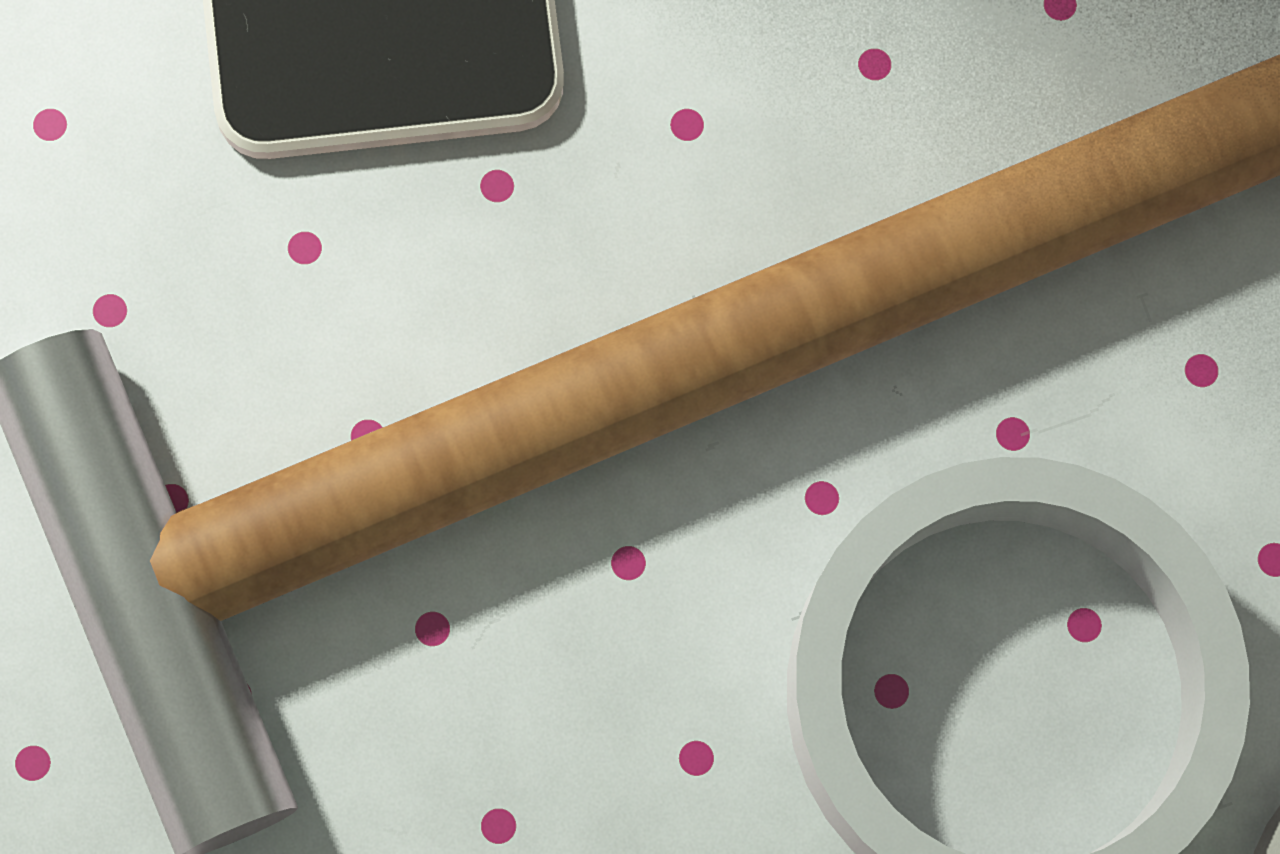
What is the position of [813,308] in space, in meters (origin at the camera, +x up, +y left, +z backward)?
(0.025, -0.037, -0.677)

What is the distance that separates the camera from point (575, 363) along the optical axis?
67.4cm

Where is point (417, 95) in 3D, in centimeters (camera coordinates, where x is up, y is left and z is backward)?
(7.3, 4.9, -70.1)

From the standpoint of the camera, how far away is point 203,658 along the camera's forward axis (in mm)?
658

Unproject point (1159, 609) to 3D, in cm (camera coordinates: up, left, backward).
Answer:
(-3.9, -11.2, -68.9)

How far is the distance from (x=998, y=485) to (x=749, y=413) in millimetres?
59

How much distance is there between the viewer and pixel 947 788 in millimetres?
683

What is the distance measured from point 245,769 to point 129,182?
0.137 m

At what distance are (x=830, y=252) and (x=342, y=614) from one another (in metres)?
0.130

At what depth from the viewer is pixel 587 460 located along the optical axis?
67.7 cm

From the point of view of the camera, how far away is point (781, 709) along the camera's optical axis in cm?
68.5

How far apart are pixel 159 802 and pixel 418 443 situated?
9.1 cm

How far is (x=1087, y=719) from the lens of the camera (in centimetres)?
68.7

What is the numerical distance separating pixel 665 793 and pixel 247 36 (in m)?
0.189

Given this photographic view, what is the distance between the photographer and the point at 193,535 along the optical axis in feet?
2.174

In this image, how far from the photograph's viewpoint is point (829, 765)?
0.659 meters

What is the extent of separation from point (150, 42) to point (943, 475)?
0.201m

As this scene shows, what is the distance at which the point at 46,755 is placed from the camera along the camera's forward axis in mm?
677
